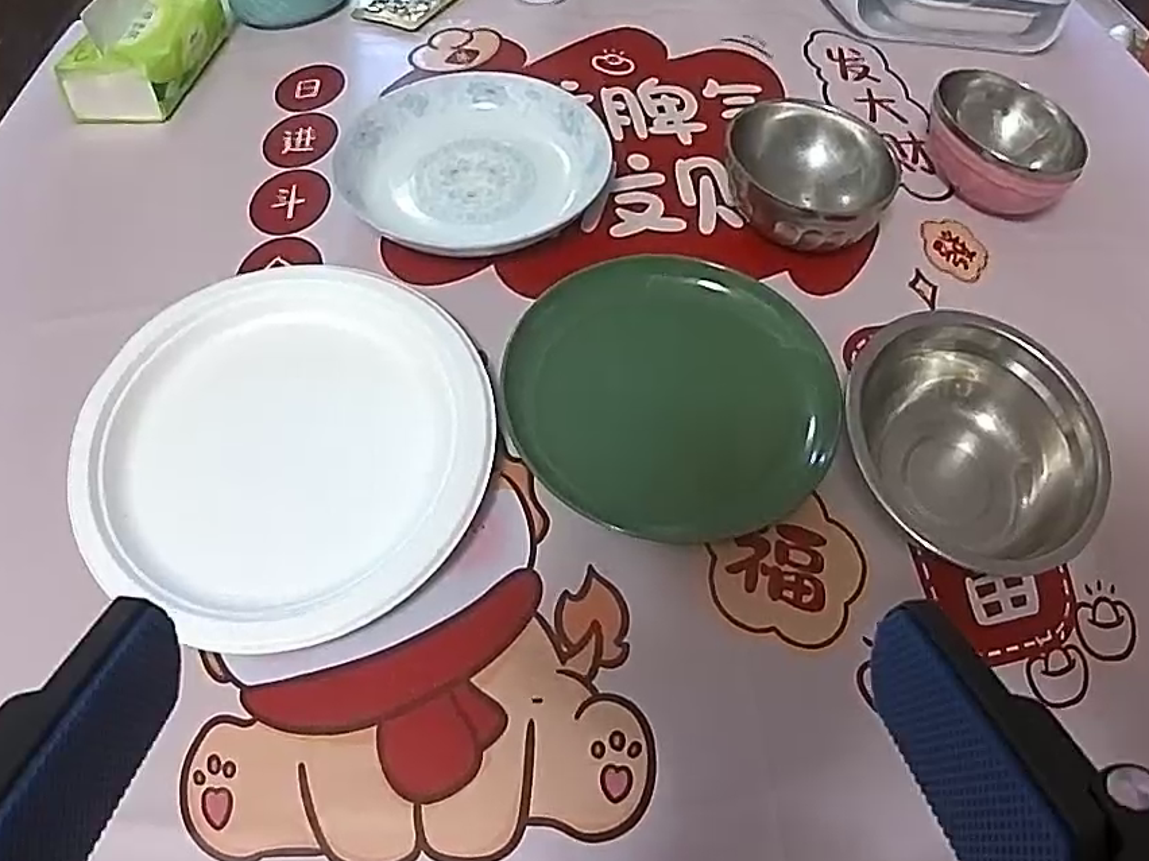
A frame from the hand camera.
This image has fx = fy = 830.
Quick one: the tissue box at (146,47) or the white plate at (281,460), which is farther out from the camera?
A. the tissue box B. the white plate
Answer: A
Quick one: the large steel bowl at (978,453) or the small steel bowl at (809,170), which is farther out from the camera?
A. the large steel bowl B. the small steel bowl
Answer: B
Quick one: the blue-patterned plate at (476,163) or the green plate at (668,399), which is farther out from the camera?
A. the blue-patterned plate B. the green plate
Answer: A
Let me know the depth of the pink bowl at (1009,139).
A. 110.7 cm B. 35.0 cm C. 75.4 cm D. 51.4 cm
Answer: D
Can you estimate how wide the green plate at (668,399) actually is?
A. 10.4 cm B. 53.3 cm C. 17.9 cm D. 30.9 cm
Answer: C
